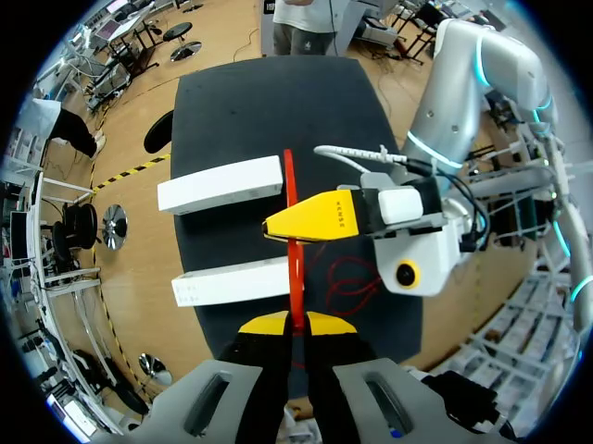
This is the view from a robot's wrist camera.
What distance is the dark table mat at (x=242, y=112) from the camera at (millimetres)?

480 mm

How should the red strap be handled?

Grip it firmly and avoid twisting it.

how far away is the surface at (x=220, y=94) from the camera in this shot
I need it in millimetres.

471 mm

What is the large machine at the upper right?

It is a white robot arm with glowing blue rings.

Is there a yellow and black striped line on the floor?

Yes, there is.

